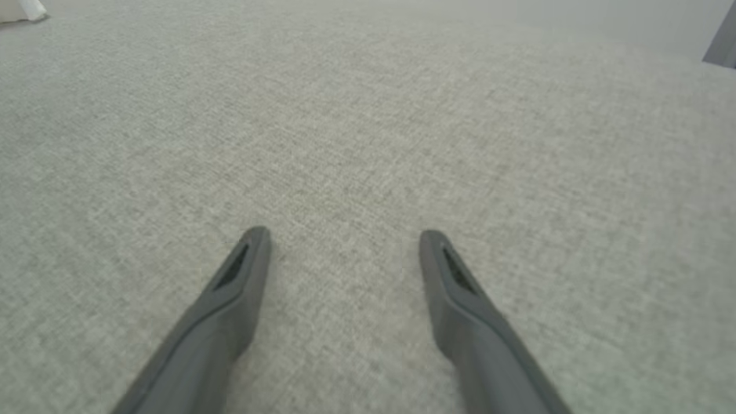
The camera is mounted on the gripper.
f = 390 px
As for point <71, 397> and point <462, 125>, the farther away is point <462, 125>.
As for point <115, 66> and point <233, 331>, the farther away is point <115, 66>.
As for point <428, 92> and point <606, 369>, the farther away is point <428, 92>.
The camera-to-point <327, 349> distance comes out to 3 inches.
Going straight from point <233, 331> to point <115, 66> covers 7 inches.
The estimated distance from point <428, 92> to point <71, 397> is 6 inches.
